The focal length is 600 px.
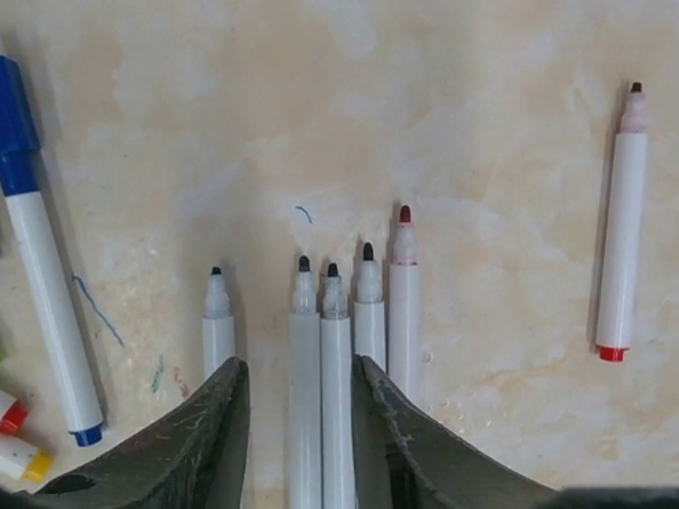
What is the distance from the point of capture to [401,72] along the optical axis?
17.8 centimetres

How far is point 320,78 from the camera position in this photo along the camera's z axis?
0.571ft

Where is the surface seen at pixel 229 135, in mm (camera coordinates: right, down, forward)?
(-32, -34, 171)

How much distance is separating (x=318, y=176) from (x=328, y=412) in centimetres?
7.0

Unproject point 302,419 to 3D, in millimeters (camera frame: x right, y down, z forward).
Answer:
(-11, 50, 176)

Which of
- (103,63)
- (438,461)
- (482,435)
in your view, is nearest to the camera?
(438,461)

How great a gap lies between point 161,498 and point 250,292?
114 millimetres

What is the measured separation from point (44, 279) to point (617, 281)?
0.171 m

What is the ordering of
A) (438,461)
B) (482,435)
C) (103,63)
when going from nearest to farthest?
(438,461), (103,63), (482,435)

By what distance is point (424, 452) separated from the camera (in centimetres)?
8.6

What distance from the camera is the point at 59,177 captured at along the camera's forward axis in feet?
0.536

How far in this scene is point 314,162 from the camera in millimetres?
176

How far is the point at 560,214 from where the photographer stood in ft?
0.625

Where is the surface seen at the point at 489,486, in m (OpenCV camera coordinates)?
(0.018, 0.028, 0.072)

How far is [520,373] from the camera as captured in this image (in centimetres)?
19.3

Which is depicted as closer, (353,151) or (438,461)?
(438,461)

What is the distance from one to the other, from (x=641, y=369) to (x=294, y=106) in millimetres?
143

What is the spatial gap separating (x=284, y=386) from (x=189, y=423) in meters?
0.086

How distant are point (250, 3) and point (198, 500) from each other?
0.450 feet

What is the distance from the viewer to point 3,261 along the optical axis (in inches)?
6.39

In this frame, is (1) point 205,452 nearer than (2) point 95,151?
Yes

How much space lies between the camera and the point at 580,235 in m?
0.192
